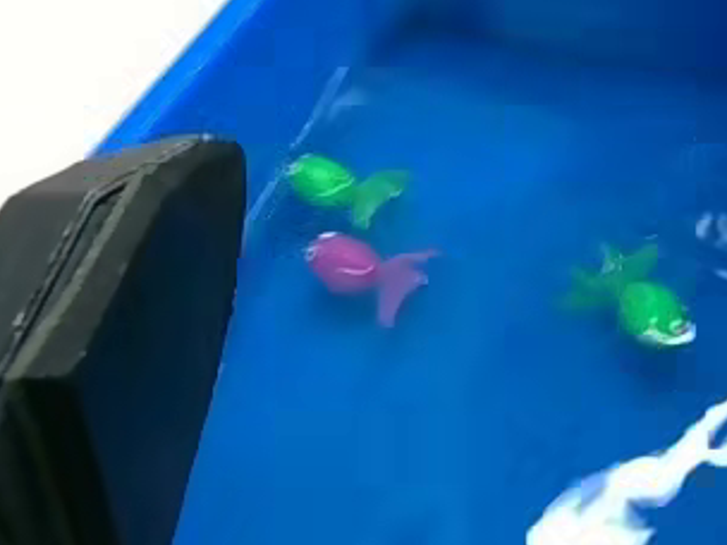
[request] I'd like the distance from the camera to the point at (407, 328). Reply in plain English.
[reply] 0.251 meters, roughly.
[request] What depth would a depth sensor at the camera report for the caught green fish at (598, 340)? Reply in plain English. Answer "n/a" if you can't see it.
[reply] n/a
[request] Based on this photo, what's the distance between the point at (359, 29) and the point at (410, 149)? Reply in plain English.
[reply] It's about 0.053 meters.
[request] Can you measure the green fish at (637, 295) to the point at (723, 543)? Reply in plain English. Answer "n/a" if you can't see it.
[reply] approx 0.069 meters
